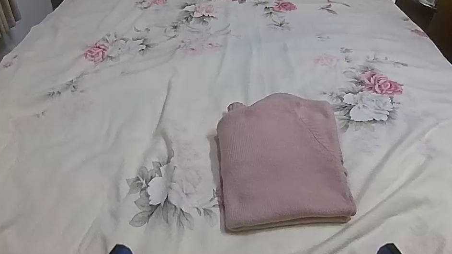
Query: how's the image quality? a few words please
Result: a bit soft and grainy
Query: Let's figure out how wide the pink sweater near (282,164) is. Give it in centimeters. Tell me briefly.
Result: roughly 21.7 centimetres
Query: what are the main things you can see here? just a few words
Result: folded pink cloth, bed with floral sheet, dark gripper tips
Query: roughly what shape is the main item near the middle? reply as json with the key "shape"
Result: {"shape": "roughly rectangular"}
